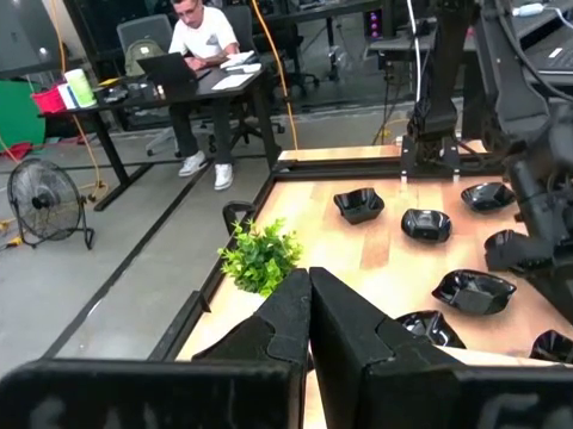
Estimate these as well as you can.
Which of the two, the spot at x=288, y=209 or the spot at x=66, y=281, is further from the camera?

The spot at x=66, y=281.

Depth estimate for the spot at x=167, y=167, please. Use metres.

~3.06 metres.

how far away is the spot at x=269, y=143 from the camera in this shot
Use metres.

~2.42 metres.

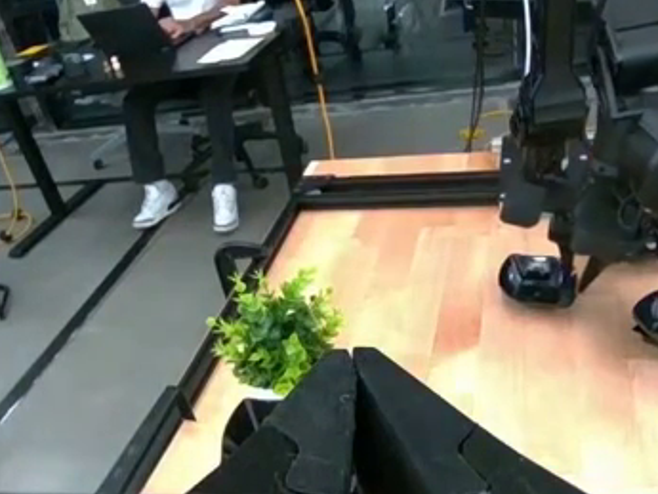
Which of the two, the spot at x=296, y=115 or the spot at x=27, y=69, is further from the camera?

The spot at x=296, y=115.

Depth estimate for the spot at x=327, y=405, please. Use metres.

~0.08 metres.

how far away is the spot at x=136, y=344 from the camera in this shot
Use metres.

~1.96 metres.

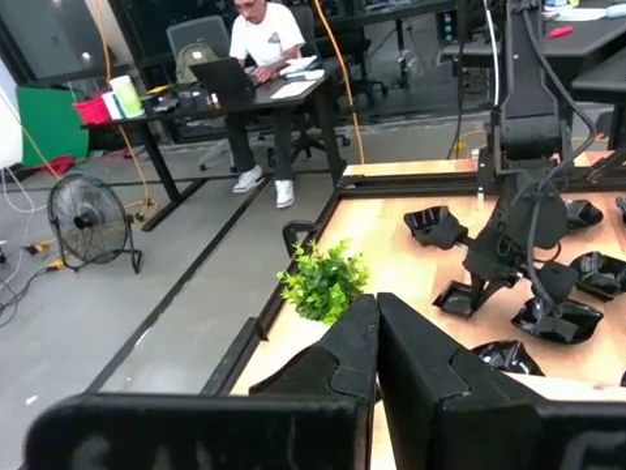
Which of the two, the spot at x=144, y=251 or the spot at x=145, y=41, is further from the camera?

The spot at x=145, y=41.

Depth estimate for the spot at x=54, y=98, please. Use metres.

~3.61 metres.

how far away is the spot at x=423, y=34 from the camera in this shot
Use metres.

~3.48 metres.

